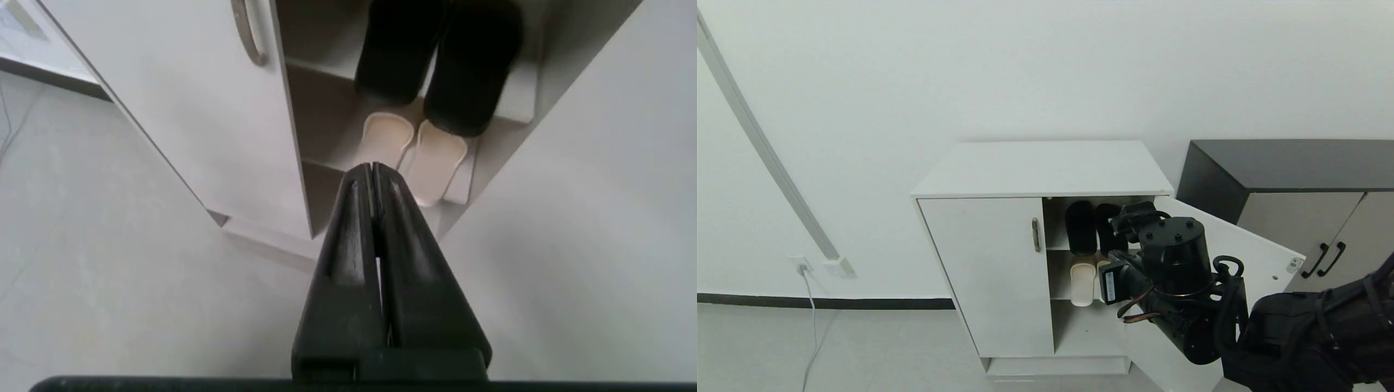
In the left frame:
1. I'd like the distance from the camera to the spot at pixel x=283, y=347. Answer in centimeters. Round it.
~79 centimeters
